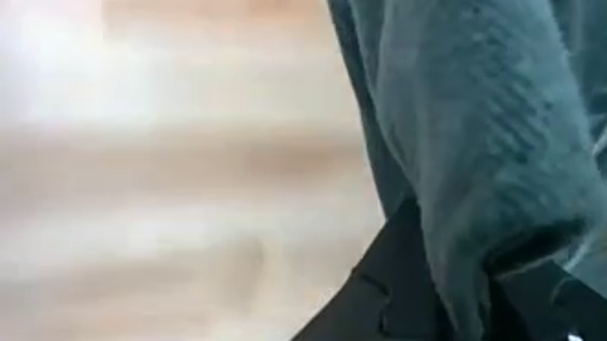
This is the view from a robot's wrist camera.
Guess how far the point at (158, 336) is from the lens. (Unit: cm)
About 27.9 cm
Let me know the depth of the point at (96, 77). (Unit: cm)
About 25.3 cm
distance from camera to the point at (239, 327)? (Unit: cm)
About 28.0 cm
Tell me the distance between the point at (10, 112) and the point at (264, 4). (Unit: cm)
About 10.9 cm
